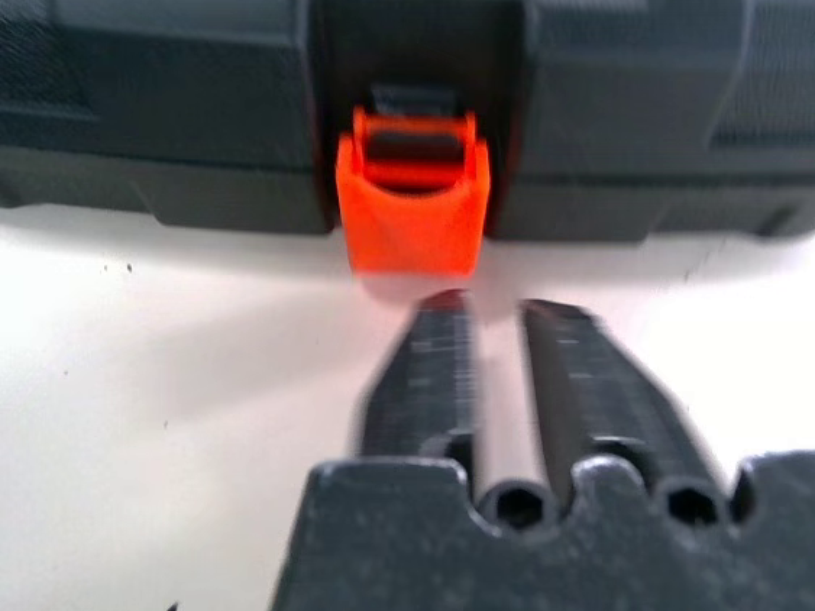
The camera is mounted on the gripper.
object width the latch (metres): 0.027
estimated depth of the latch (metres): 0.100
